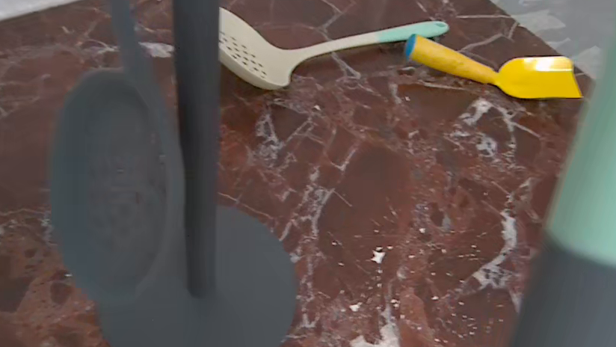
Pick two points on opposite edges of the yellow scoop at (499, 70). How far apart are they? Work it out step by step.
Actual size ≈ 19.6 cm
Edges: (409, 58), (577, 82)
Apparent size = sqrt((577 - 409)^2 + (82 - 58)^2) = 170 px
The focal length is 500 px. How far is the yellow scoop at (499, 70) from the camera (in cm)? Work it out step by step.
Depth = focal length * actual size / apparent size = 500 * 19.6 / 170 = 57.6 cm
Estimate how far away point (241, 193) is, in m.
0.425
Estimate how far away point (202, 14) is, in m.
0.197
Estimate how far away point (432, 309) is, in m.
0.398
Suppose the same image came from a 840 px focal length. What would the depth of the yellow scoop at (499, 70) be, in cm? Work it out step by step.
Depth = focal length * actual size / apparent size = 840 * 19.6 / 170 = 96.8 cm
